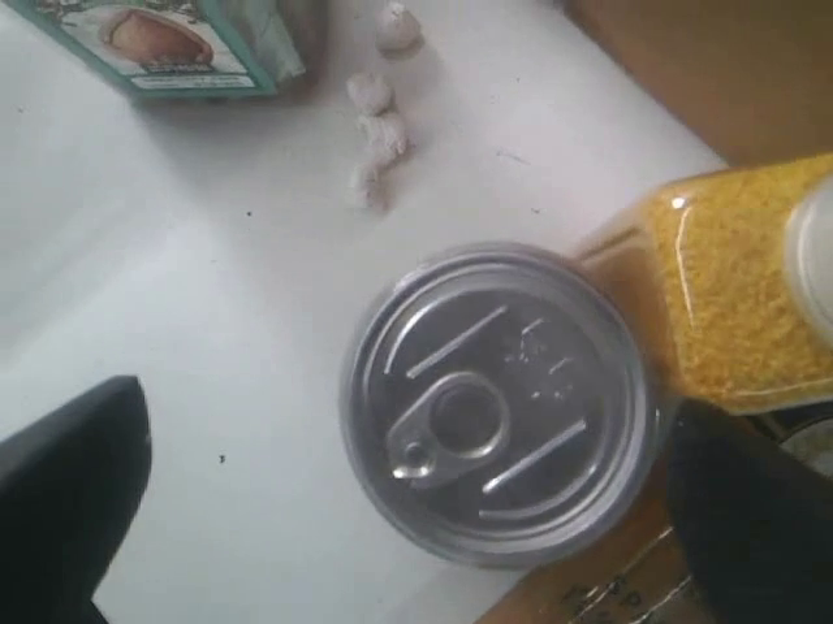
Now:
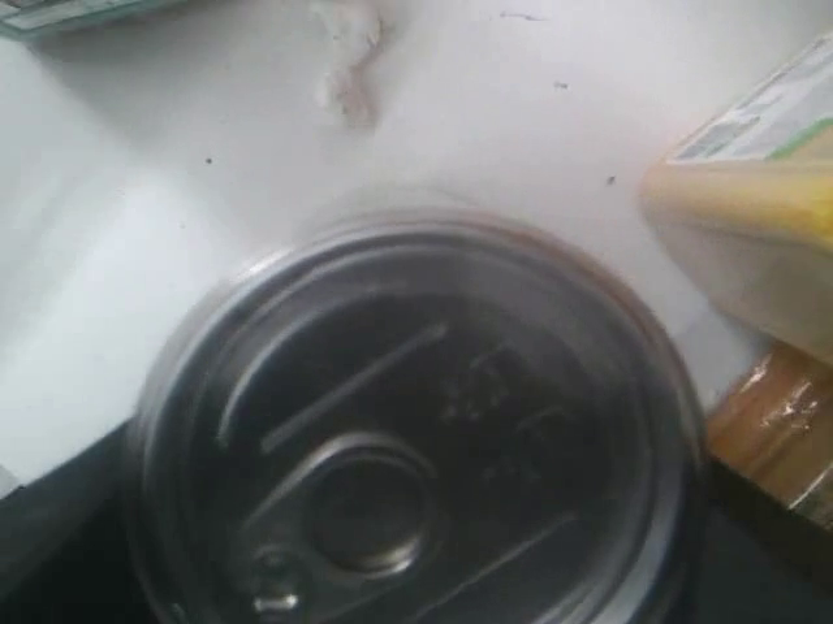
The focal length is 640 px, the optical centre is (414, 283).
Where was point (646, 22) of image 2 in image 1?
[602, 179]
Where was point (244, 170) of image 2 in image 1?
[277, 227]
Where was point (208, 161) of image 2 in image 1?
[249, 214]
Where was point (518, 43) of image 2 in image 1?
[507, 175]
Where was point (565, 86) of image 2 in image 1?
[537, 212]
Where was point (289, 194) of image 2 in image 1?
[309, 251]
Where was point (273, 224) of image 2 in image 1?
[291, 272]
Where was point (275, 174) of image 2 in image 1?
[301, 234]
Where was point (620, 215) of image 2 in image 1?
hidden
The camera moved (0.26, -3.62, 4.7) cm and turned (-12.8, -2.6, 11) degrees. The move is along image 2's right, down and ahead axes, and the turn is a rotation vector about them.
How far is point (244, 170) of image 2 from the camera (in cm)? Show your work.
Same point in image 1: (277, 227)
Lens distortion: small
With the camera's turn undone = (277, 227) rotated by (12.8, 2.6, -11) degrees = (280, 106)
Shift in y = 106 - 170 = -64 px
Pixels from centre = 106 - 283 = -177 px
Depth = (focal length * move down - pixels from centre * move ahead) / shift = (640 * (-3.62) - (-177) * 4.7) / (-64) = (-2316.8 - (-831.9)) / (-64) = -1484.9 / (-64) = 23.2 cm
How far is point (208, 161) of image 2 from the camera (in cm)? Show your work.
Same point in image 1: (249, 214)
Lens distortion: small
With the camera's turn undone = (249, 214) rotated by (12.8, 2.6, -11) degrees = (248, 98)
Shift in y = 98 - 161 = -63 px
Pixels from centre = 98 - 283 = -185 px
Depth = (focal length * move down - pixels from centre * move ahead) / shift = (640 * (-3.62) - (-185) * 4.7) / (-63) = (-2316.8 - (-869.5)) / (-63) = -1447.3 / (-63) = 23.0 cm
